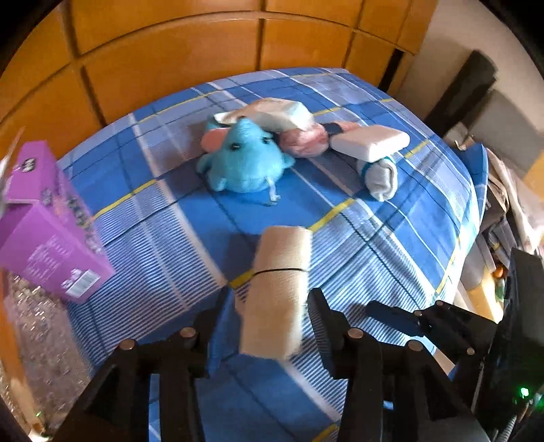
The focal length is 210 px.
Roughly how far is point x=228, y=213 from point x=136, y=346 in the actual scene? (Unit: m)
approximately 0.154 m
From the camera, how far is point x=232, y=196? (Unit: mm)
approximately 211 mm
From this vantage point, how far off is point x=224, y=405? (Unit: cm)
approximately 12.0 cm
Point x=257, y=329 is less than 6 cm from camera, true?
no
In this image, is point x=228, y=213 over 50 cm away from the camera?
no
